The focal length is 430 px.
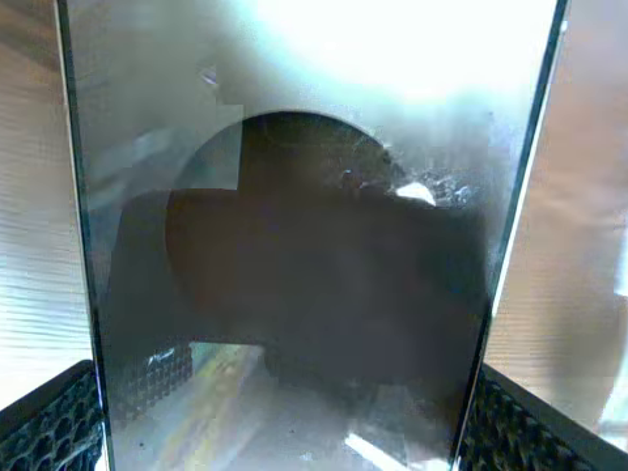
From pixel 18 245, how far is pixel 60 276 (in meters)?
0.023

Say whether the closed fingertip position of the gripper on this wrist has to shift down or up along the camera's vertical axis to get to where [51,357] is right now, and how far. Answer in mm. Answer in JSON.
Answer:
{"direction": "down", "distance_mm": 24}

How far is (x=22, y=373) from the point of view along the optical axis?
184 mm

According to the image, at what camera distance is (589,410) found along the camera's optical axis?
0.509m

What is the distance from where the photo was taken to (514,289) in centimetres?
39.2

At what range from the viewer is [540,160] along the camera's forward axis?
38.8 cm

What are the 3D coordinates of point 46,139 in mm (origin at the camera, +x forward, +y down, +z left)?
(179, -43, 119)

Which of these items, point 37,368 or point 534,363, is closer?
point 37,368

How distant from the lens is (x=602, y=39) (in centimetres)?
41.7

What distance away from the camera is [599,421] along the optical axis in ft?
1.731

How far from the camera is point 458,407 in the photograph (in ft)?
0.302

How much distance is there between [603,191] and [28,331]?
515mm

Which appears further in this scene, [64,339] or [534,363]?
[534,363]

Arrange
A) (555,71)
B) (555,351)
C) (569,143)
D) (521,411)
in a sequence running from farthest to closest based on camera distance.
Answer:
1. (555,351)
2. (569,143)
3. (555,71)
4. (521,411)

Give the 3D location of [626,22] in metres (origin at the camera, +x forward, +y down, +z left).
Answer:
(0.437, -0.208, -0.304)

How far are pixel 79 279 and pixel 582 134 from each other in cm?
44.6

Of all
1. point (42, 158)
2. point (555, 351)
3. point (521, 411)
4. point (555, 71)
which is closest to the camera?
point (521, 411)

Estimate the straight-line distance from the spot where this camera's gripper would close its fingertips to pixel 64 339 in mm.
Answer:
149

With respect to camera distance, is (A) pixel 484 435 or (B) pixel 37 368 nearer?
(A) pixel 484 435

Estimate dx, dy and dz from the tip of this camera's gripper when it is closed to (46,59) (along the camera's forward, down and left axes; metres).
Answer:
(0.080, -0.111, 0.108)

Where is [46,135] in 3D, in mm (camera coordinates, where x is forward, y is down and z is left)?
(179, -44, 119)

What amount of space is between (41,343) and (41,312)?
1.5cm

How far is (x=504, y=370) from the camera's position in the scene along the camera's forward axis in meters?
0.401

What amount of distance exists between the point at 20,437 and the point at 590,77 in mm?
500

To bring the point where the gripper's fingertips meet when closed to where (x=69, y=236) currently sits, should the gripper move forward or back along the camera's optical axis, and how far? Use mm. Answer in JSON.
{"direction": "forward", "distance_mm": 94}

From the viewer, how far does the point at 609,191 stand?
1.523 ft
